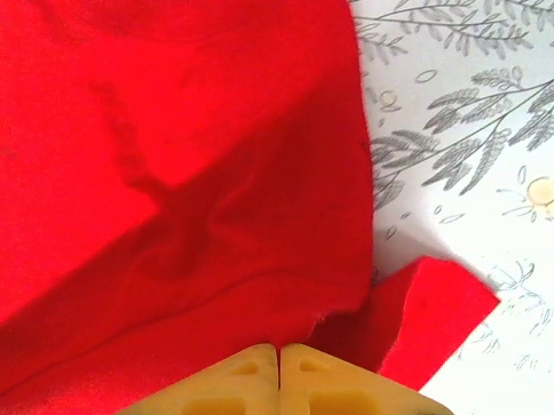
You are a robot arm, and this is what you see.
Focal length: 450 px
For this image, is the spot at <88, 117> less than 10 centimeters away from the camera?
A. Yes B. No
B.
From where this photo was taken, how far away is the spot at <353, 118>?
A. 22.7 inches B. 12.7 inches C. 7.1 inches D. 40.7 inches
C.
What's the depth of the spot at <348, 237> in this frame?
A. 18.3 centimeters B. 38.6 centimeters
A.
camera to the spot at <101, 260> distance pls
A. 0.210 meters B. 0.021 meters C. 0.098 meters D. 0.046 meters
A.
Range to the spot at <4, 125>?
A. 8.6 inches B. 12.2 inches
A.
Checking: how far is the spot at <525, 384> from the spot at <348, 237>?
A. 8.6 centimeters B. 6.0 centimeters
A.
